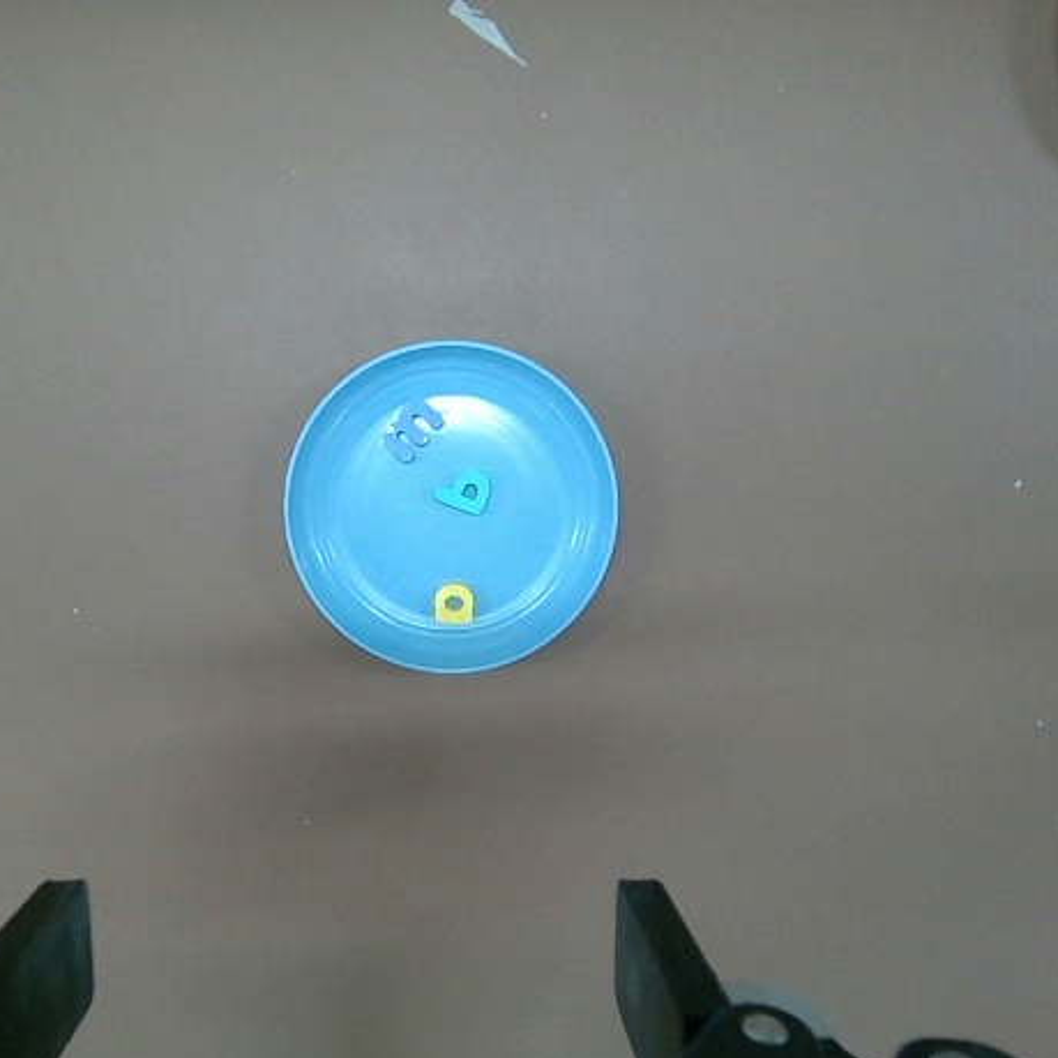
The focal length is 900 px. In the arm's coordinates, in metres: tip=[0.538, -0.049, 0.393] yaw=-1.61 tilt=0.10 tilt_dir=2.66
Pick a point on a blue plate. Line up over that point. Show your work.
Blue plate: at (448, 501)
Going straight down, the gripper lands at: (422, 553)
Error right in the picture ≈ 0.017 m
Error up in the picture ≈ 0.033 m
Picture right, in the arm's axes = (cos(yaw), sin(yaw)) = (cos(-1.61), sin(-1.61)) = (-0.039, -0.999)
Picture up, in the arm's axes = (-sin(yaw), cos(yaw)) = (0.999, -0.039)
Move = error right × picture right + error up × picture up = 0.017 × (-0.039, -0.999) + 0.033 × (0.999, -0.039) = (0.032, -0.018) m
New position = tip + move = (0.538, -0.049) + (0.032, -0.018) = (0.570, -0.067) m
Distance to move = √(0.032² + (-0.018)²) = 0.037 m
Lined up to begin with (within 0.02 m)? 0.037 ≥ 0.02, so no
